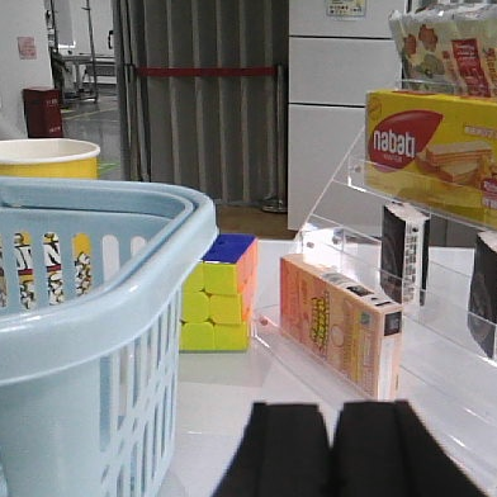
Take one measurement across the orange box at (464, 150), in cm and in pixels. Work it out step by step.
Real size ~ 8.9 cm
Endpoints: (458, 214), (469, 99)
Apparent size = sqrt((469 - 458)**2 + (214 - 99)**2) = 116 px
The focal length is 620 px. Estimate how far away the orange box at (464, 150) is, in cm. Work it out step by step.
Distance from the camera = focal length * real size / apparent size = 620 * 8.9 / 116 = 47.6 cm
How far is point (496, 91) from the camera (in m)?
0.513
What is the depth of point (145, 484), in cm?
35.4
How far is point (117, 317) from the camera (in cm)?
22.4
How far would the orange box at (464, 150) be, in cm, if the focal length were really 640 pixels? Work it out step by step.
Distance from the camera = focal length * real size / apparent size = 640 * 8.9 / 116 = 49.1 cm
